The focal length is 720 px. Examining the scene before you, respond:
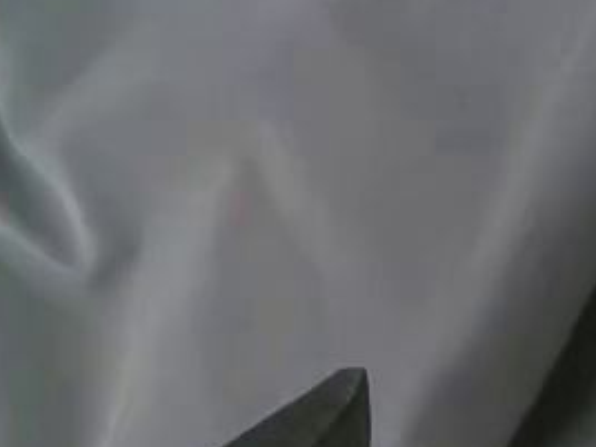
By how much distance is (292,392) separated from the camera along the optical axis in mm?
165

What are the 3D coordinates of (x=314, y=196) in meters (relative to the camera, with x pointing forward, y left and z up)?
(0.160, -0.004, 0.006)

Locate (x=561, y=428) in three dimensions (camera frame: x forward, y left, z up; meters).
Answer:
(0.119, -0.046, -0.036)

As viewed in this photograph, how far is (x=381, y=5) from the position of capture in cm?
15.0

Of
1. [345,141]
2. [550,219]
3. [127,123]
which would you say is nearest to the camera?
[550,219]

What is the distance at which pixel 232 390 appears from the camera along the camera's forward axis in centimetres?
17.9

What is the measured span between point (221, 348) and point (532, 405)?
8.4 centimetres

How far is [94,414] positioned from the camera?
0.226 meters

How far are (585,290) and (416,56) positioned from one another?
58 millimetres

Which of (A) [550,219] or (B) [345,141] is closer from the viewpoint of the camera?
(A) [550,219]

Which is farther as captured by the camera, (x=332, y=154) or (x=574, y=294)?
(x=332, y=154)

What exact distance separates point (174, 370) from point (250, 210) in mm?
48

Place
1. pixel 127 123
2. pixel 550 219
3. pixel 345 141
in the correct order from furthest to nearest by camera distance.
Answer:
pixel 127 123 > pixel 345 141 > pixel 550 219

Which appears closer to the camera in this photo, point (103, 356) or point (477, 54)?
point (477, 54)

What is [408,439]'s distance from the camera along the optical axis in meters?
0.132

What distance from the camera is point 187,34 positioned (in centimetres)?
19.7

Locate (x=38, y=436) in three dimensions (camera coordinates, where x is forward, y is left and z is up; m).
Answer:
(0.237, 0.079, -0.066)

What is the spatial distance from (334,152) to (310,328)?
0.039 meters

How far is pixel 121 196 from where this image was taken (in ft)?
0.703

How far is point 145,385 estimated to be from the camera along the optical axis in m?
0.200

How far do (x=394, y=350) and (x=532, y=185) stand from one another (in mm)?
46

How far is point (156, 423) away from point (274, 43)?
0.102 metres

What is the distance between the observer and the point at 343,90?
155 millimetres
